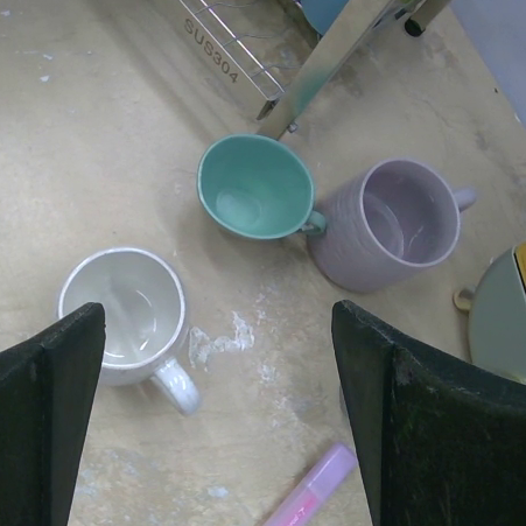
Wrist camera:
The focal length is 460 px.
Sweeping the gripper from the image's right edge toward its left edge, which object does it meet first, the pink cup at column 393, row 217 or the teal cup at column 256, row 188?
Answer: the pink cup
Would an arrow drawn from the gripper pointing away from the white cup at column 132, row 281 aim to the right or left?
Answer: right
